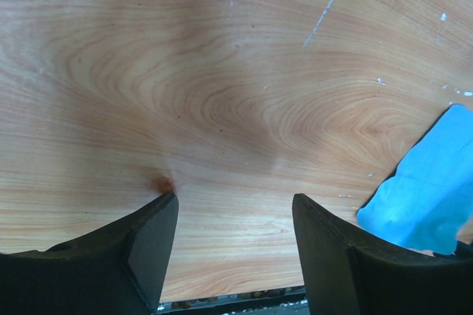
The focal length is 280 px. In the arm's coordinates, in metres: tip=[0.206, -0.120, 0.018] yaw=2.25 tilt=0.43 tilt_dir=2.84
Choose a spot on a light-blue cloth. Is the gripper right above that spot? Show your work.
Light-blue cloth: pixel (452, 170)
Spot straight below the gripper: (227, 181)
Offset right in the image ≈ 0.198 m
Offset up in the image ≈ -0.041 m, after correcting for the viewing angle (in raw pixels, the point is above the landing spot)
Image right, in the arm's axes = (cos(yaw), sin(yaw)) = (cos(2.25), sin(2.25)) = (-0.628, 0.778)
Image up, in the arm's axes = (-sin(yaw), cos(yaw)) = (-0.778, -0.628)
Move = offset right · image right + offset up · image up = 0.198 · (-0.628, 0.778) + (-0.041) · (-0.778, -0.628) = (-0.092, 0.180) m
New position = tip + move = (0.206, -0.120) + (-0.092, 0.180) = (0.114, 0.060) m
Length of the move = √((-0.092)² + 0.180²) = 0.202 m
Lined up (within 0.02 m)? 0.202 ≥ 0.02, so no
